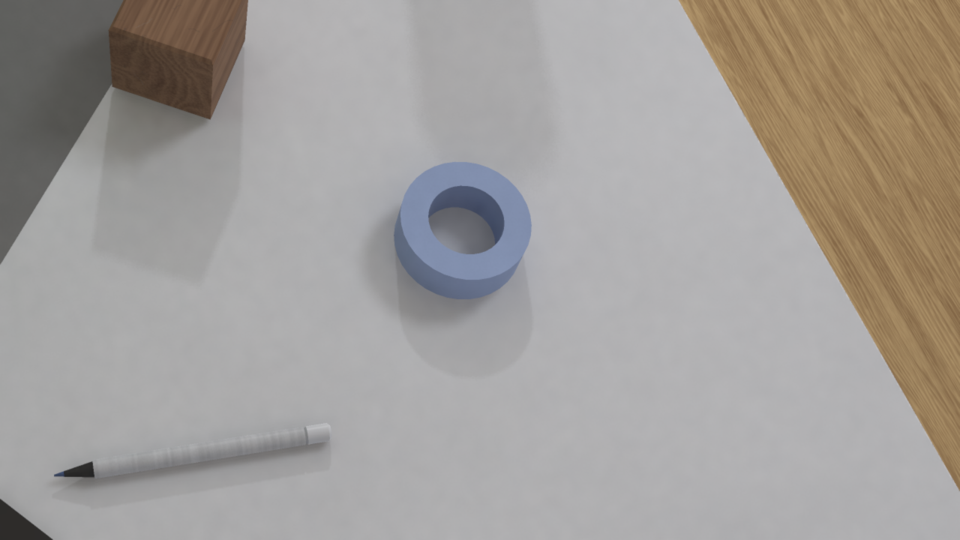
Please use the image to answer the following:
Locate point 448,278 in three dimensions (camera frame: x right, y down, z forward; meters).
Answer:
(-0.013, 0.003, 0.564)

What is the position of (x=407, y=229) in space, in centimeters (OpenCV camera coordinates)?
(-2.9, -1.6, 56.8)

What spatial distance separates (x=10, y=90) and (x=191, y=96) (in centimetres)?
7.6

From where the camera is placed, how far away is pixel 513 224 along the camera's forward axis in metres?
0.578

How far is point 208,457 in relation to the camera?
0.524 metres

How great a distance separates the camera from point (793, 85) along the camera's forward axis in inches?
62.82

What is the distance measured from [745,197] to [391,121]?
0.163 m

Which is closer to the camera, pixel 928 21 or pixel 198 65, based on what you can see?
pixel 198 65

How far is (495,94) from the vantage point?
0.628m

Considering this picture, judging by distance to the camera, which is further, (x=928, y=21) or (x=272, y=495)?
(x=928, y=21)

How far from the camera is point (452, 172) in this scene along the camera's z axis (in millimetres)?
584

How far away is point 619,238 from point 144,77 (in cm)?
21.3

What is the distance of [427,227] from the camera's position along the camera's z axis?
1.870 feet

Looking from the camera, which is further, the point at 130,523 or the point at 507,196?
the point at 507,196

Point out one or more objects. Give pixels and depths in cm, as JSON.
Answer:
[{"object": "block", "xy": [177, 50], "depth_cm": 55.5}]

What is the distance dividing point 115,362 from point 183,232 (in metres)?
0.062

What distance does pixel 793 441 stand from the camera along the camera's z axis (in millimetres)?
582

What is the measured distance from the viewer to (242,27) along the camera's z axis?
59.5 cm
